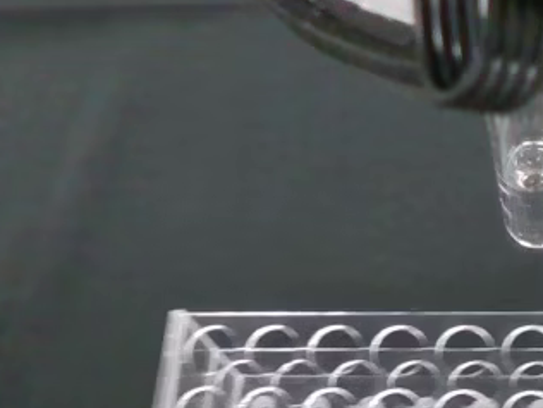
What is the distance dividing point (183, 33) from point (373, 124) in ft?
0.408

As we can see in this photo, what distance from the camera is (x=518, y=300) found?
0.443 m

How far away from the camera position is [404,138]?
0.500 m

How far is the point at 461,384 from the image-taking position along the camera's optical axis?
0.428 meters

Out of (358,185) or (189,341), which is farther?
(358,185)

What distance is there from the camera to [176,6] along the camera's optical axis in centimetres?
58.1

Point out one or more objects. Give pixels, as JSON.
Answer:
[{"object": "tube", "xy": [535, 173]}]

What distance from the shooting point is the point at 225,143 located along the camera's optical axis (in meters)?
0.527

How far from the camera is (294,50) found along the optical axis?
0.544 metres

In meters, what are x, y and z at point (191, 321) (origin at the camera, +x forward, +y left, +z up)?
(0.423, 0.032, -0.047)

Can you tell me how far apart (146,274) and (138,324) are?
25mm

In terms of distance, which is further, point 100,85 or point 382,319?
point 100,85

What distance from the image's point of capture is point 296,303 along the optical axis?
47.2 centimetres

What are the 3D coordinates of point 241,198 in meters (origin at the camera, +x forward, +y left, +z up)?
(0.508, 0.014, 0.002)

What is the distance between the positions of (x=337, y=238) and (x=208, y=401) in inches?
3.88

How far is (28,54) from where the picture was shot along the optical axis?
1.941 feet

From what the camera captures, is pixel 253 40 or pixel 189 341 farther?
pixel 253 40

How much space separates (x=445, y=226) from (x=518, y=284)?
4.4 cm
